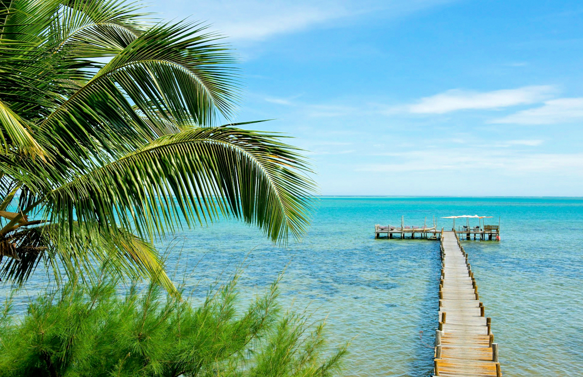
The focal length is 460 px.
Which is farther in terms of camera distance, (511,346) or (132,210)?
(511,346)

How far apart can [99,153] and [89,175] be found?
225mm

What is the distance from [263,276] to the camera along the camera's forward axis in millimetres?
31015

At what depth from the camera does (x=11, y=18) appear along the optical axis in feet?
13.6

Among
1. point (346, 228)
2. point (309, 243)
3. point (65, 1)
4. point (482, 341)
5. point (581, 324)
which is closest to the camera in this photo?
point (65, 1)

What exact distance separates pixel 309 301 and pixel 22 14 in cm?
2107

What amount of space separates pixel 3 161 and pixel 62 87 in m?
0.77

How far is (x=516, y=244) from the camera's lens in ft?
166

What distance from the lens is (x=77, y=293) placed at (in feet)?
15.3

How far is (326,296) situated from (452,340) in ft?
36.7

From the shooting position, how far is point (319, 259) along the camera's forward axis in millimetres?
40848

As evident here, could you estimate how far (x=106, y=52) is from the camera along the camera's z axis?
4.94 m

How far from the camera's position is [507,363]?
49.8 ft

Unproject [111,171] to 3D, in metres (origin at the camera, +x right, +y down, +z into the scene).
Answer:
(-1.63, -0.15, 4.15)

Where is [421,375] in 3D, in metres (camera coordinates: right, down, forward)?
(4.07, 5.86, 14.29)

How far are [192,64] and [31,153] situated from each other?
1.97 m

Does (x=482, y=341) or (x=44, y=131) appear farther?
(x=482, y=341)

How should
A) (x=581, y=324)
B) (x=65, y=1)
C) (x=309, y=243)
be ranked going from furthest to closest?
1. (x=309, y=243)
2. (x=581, y=324)
3. (x=65, y=1)

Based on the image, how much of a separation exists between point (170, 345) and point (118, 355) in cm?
49

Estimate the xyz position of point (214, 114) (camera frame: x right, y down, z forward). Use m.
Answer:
(-0.85, -0.82, 5.07)

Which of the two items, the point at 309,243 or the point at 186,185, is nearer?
the point at 186,185

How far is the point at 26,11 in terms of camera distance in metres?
4.17

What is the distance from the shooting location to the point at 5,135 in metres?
3.67
